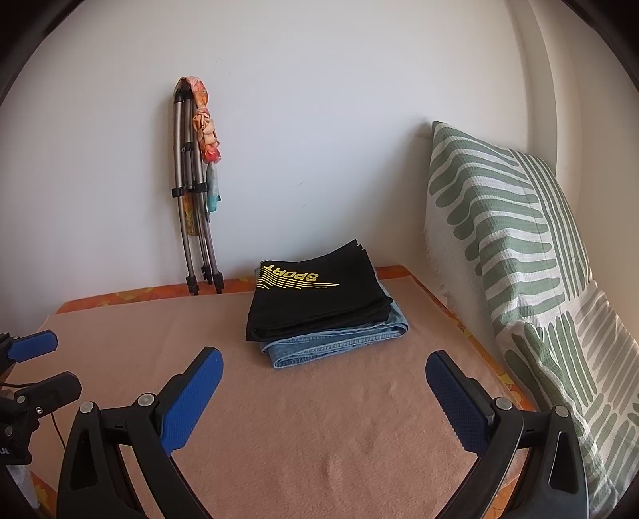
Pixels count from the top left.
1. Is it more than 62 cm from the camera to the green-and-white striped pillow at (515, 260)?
Nope.
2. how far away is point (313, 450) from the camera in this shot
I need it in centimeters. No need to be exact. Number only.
23
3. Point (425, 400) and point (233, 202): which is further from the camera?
point (233, 202)
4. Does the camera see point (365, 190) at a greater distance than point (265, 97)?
Yep.
